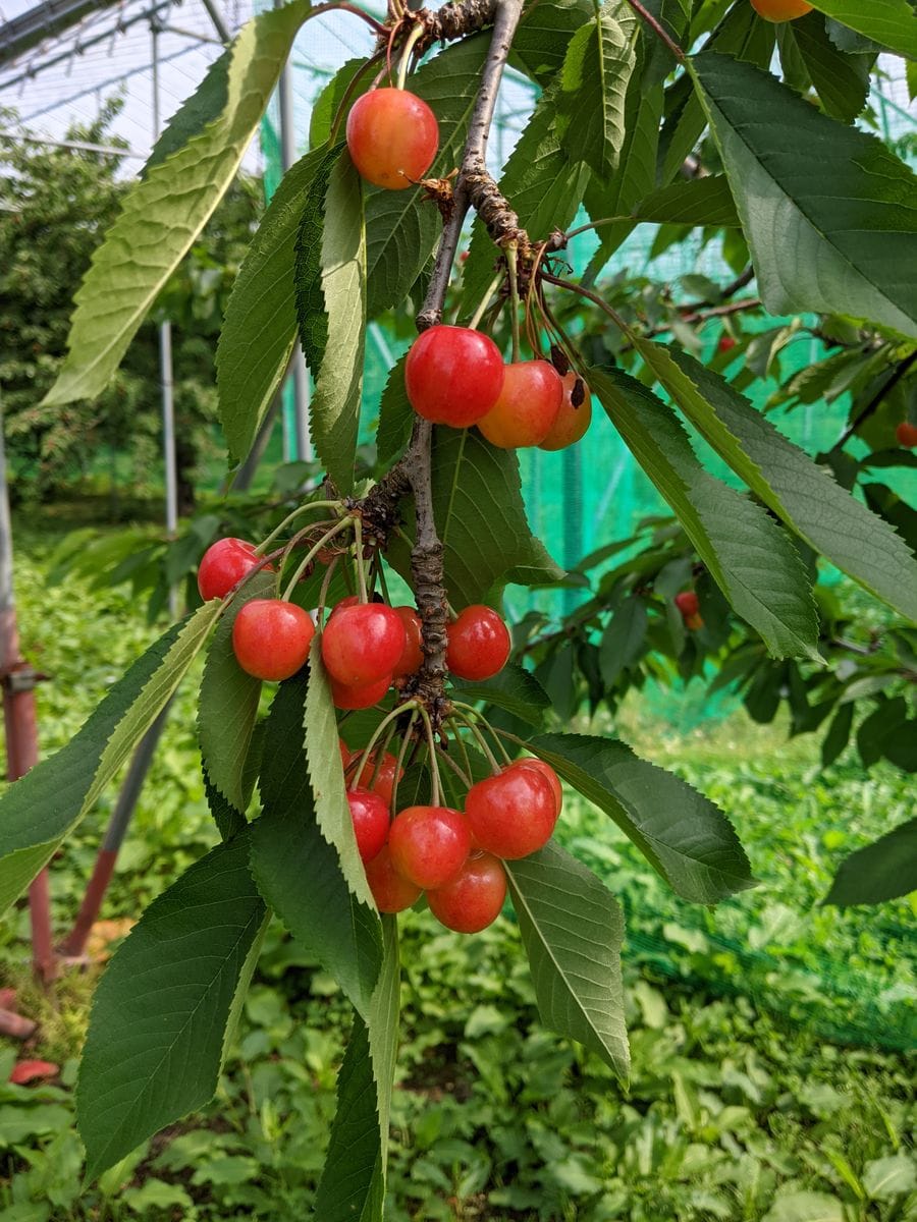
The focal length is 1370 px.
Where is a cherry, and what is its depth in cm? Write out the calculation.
Pixel: (391, 136)
Edge pixels: (381, 90), (402, 189)
Span in the image = √((402 − 381)² + (189 − 90)²) = 101 px
True span ≈ 2.3 cm
Distance = focal length × true span / span in the image = 1370 × 2.3 / 101 = 31.2 cm
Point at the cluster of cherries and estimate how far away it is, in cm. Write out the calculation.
Pixel: (346, 635)
Edge pixels: (202, 597), (502, 665)
Span in the image = √((502 − 202)² + (665 − 597)²) = 308 px
True span ≈ 6.7 cm
Distance = focal length × true span / span in the image = 1370 × 6.7 / 308 = 29.8 cm
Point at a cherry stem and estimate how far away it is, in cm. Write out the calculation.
Pixel: (514, 294)
Edge pixels: (513, 242), (515, 359)
Span in the image = √((515 − 513)² + (359 − 242)²) = 117 px
True span ≈ 2.8 cm
Distance = focal length × true span / span in the image = 1370 × 2.8 / 117 = 32.8 cm
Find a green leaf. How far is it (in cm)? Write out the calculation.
Pixel: (167, 1007)
Edge pixels: (92, 1178), (240, 836)
Span in the image = √((240 − 92)² + (1178 − 836)²) = 373 px
True span ≈ 8.4 cm
Distance = focal length × true span / span in the image = 1370 × 8.4 / 373 = 30.9 cm
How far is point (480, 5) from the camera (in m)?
0.361
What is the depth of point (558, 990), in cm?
34.4
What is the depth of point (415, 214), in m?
0.383
